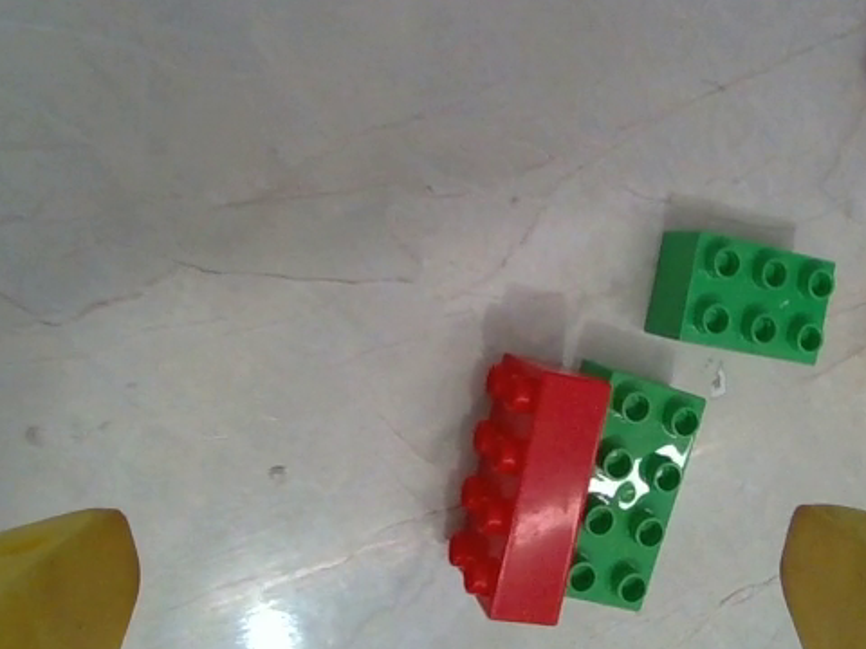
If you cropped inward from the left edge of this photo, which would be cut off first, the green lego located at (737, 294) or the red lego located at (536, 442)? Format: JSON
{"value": "the red lego"}
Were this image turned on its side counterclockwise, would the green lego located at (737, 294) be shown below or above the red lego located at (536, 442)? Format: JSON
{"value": "above"}
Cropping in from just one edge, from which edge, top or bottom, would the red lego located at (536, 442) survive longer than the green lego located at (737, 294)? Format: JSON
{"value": "top"}
